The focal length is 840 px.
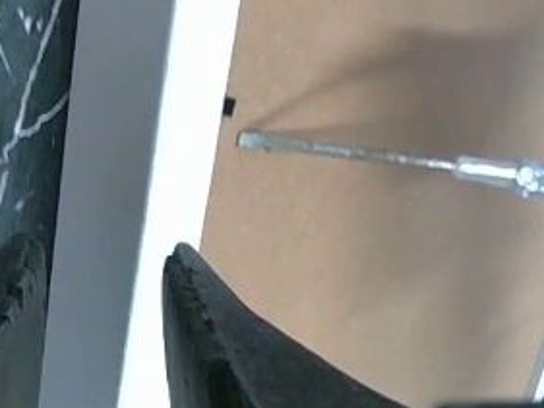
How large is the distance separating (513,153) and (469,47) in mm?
86

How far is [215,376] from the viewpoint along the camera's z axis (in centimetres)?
8.6

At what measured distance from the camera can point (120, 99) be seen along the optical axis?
15.6 centimetres

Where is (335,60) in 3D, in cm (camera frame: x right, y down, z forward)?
(1.4, -3.4, 20.5)

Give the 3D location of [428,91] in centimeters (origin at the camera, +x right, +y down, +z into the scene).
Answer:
(4.5, -3.3, 25.8)

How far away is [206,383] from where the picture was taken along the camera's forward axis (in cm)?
8.6

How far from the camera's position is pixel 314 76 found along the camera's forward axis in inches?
7.89

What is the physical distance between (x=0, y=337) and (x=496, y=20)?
223mm

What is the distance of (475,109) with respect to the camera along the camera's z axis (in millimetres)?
294

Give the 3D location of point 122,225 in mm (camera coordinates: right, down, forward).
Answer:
(-30, 4, 163)

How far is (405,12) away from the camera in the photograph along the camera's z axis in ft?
0.742

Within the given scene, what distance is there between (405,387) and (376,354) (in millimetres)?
42

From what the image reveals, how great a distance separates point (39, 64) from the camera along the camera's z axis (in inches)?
6.11

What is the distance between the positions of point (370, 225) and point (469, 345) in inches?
5.57

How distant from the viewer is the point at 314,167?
21.8 cm

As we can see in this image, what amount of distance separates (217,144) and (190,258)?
0.054 m

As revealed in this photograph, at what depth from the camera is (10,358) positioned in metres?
0.102

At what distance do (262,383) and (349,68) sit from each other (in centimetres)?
13.9
